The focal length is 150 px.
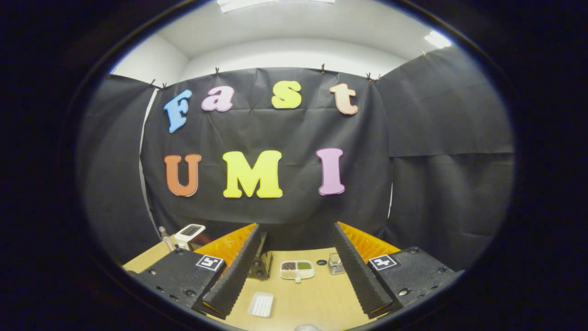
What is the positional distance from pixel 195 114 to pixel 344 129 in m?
1.006

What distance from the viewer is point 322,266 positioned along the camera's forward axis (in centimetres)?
55.0

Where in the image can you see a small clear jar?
(336, 265)

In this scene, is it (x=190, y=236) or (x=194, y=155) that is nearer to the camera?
(x=190, y=236)

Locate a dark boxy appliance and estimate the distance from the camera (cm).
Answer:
(261, 262), 42.3 cm

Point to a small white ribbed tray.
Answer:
(261, 304)

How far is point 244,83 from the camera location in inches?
31.63

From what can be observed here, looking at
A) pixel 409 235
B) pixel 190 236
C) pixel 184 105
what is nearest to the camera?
pixel 190 236

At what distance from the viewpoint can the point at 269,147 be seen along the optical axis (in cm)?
83.4

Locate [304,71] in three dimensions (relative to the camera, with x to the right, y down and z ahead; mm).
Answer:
(47, -788, 834)

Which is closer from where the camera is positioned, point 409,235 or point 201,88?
point 409,235

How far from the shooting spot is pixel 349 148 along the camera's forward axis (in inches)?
32.62

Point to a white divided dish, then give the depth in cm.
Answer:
[297,269], 53.0 cm

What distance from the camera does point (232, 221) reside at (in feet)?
2.483

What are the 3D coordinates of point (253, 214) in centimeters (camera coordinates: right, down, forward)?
(-25.7, 30.5, 78.3)

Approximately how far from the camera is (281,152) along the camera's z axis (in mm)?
839

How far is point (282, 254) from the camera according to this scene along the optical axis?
681mm

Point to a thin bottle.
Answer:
[163,236]

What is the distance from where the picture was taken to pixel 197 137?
2.534 feet

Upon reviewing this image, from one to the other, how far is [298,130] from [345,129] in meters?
0.282

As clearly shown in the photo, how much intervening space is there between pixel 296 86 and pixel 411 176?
961 millimetres

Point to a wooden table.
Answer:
(317, 299)

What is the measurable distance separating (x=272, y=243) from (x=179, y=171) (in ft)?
2.621
